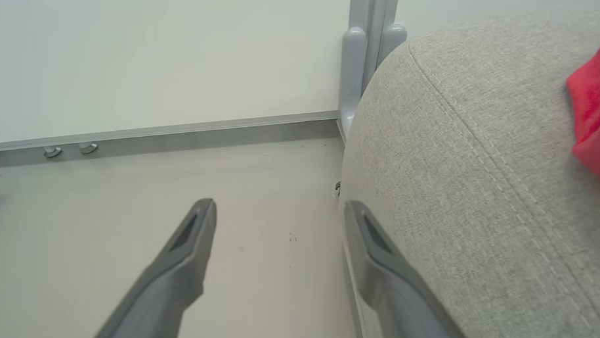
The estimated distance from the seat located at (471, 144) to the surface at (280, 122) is 485mm.
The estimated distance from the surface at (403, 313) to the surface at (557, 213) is 100mm.
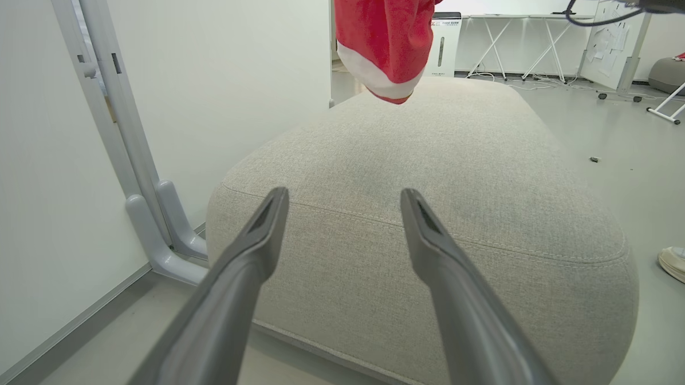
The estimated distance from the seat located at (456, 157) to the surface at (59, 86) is 583mm.
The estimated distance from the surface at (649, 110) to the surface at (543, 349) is 2755mm.
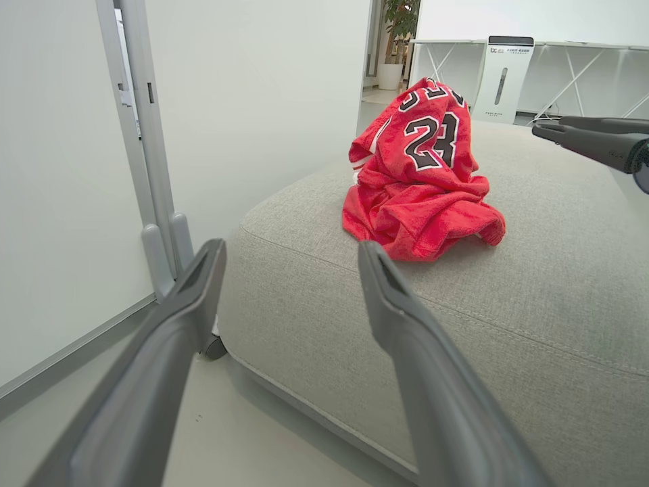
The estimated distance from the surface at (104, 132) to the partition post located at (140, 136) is 69mm.
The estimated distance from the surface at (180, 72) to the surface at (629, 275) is 686mm.
